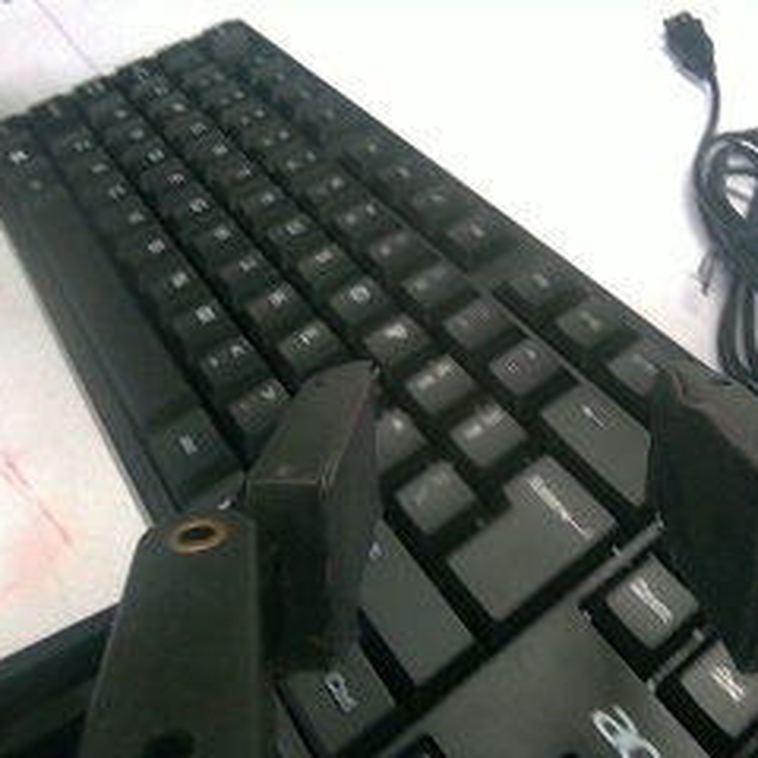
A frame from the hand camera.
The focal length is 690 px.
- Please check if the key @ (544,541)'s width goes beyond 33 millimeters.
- Nope
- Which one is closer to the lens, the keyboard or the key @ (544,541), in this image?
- The key is closer to the camera.
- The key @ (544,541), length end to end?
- Roughly 35 millimeters.
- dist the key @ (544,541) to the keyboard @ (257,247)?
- 132 millimeters or so.
